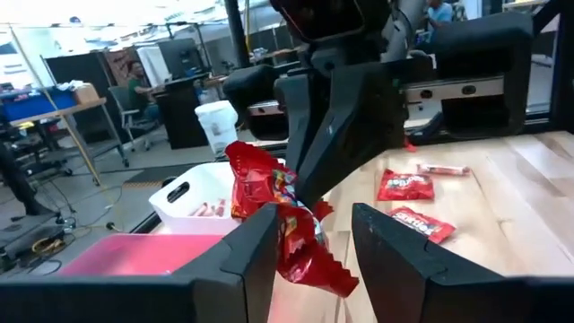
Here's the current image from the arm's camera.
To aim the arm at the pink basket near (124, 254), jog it 24.0 cm to the left and 19.8 cm down.
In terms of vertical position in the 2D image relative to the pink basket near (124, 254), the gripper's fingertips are further up.
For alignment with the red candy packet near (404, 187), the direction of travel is right.
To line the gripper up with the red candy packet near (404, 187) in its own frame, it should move 16.6 cm to the right and 13.1 cm down.
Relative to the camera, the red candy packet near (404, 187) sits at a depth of 44.9 cm.
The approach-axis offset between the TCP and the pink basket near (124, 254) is 23.6 cm.
